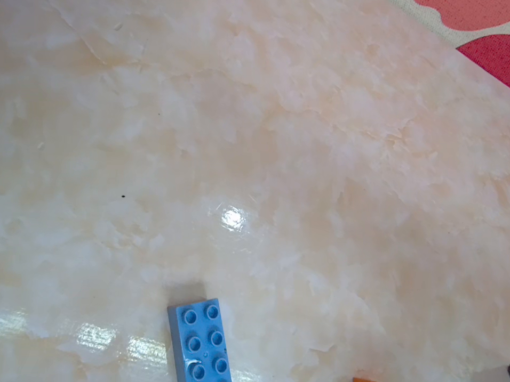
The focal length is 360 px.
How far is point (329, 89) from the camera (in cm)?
36.9
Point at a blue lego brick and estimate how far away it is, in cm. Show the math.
Location: (200, 359)
Endpoints: (174, 362), (227, 353)
Size in pixels = √((227 − 174)² + (362 − 353)²) = 54 px
Real size ≈ 3.5 cm
Distance from the camera = focal length × real size ÷ size in pixels = 360 × 3.5 ÷ 54 = 23.3 cm
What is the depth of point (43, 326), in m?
0.220
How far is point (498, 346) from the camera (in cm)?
37.3
